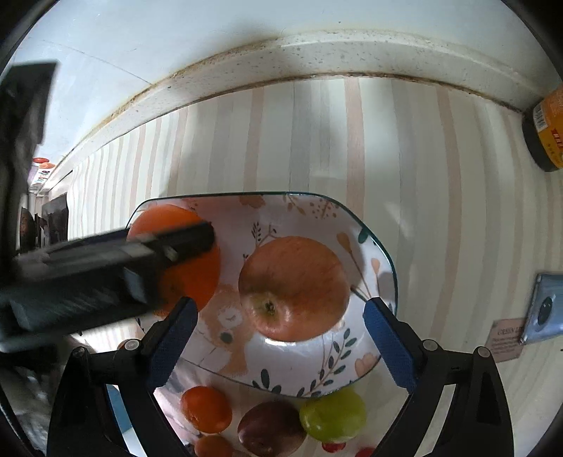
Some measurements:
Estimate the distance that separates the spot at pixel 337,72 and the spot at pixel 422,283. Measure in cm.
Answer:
18.5 cm
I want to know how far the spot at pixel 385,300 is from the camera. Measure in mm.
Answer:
122 mm
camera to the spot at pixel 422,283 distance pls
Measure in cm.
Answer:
13.5 cm
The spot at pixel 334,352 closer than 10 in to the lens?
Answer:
yes
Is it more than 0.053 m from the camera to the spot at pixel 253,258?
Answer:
yes
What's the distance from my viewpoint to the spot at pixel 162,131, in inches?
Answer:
8.3 in
